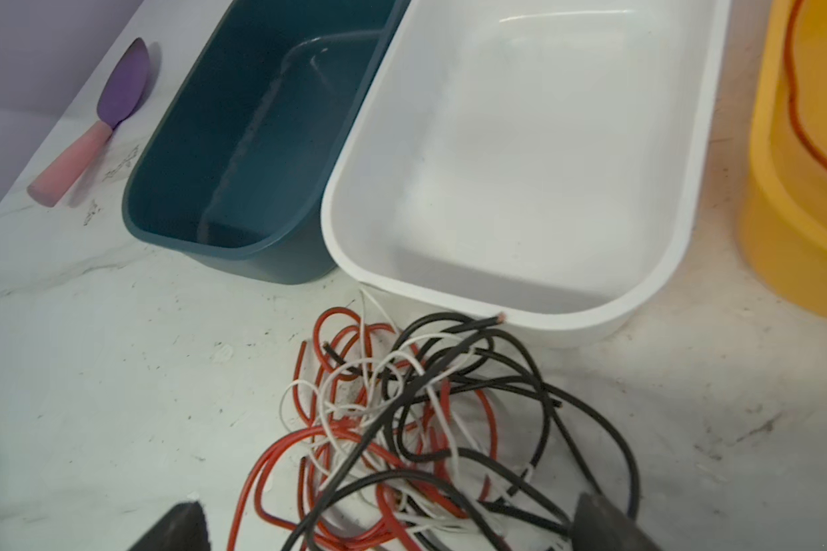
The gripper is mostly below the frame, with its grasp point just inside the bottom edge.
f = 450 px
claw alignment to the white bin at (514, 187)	8.1 cm right, 0.5 cm up
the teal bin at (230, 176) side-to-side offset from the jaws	12.3 cm left
